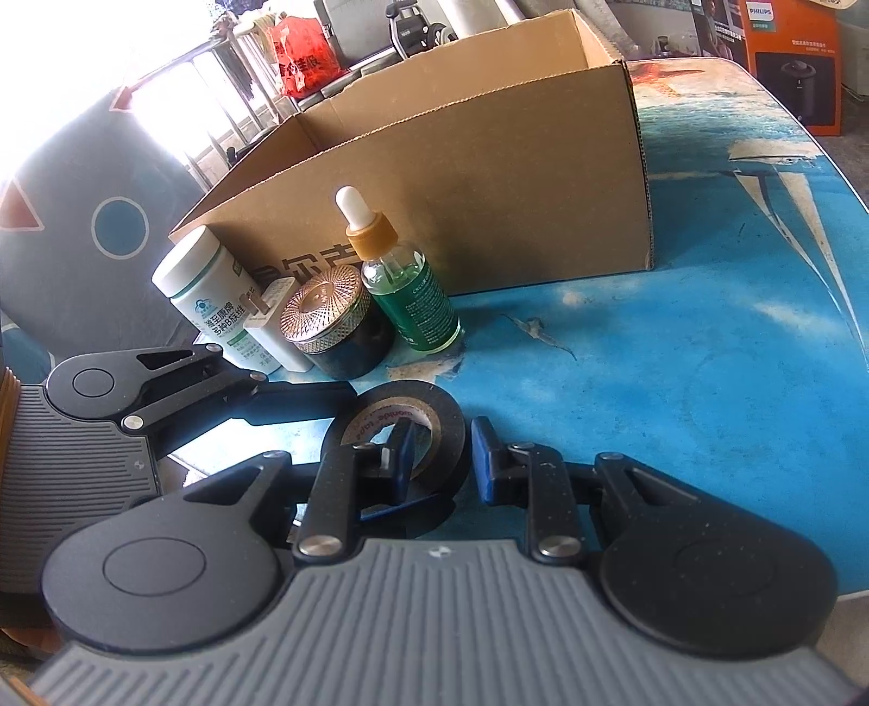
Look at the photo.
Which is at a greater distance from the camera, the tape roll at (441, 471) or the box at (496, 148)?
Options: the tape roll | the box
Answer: the box
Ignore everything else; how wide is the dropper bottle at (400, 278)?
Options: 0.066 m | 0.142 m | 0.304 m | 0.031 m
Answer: 0.031 m
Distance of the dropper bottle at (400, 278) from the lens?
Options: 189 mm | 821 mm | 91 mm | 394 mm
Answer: 189 mm
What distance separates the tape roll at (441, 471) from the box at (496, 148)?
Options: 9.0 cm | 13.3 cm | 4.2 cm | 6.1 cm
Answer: 13.3 cm
